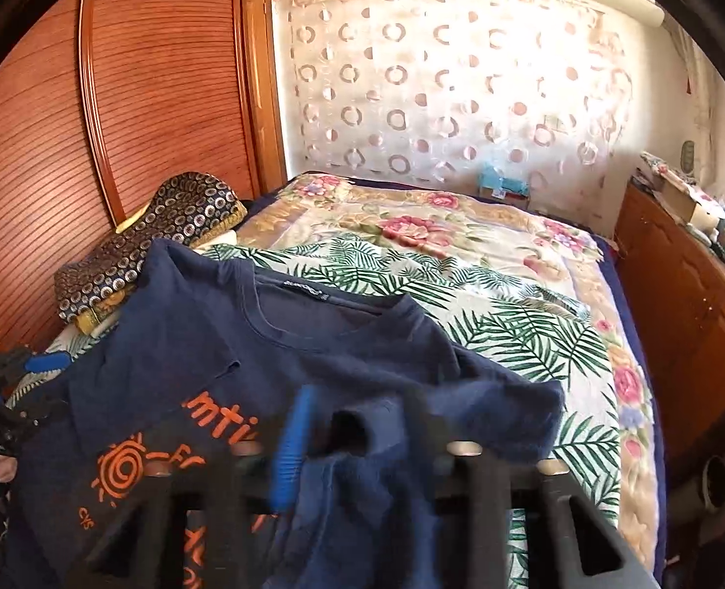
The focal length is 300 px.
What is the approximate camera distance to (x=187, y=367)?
0.249m

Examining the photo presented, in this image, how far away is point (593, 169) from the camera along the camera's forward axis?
1.342 metres

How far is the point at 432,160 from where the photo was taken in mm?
1824

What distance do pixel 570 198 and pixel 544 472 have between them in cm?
202.8

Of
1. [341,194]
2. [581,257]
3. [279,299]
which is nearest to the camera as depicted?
[279,299]

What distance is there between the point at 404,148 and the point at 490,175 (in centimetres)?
57.6

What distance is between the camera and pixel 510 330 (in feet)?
0.931

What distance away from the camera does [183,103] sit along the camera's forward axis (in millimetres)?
794

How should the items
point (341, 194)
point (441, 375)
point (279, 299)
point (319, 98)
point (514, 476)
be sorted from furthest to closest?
point (319, 98) > point (341, 194) > point (279, 299) > point (441, 375) > point (514, 476)

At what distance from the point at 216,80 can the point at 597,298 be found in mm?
1561

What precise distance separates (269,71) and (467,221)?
5.783 ft

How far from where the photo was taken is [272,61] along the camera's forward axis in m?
1.647

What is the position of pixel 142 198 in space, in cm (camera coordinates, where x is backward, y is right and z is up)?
(-77.6, -71.6, 33.1)

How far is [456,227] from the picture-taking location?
3.545ft

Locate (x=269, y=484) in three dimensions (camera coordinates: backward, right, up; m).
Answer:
(-0.063, -0.023, -0.047)

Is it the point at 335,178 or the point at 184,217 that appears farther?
the point at 335,178

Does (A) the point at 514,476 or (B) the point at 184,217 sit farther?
(B) the point at 184,217

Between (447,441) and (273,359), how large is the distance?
8.27 inches

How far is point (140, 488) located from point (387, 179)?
2165 millimetres

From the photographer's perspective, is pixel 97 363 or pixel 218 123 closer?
pixel 97 363

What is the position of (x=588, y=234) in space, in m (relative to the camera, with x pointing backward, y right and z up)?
(-1.076, 1.010, 0.288)

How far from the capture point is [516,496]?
60mm

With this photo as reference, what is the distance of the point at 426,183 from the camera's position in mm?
1935
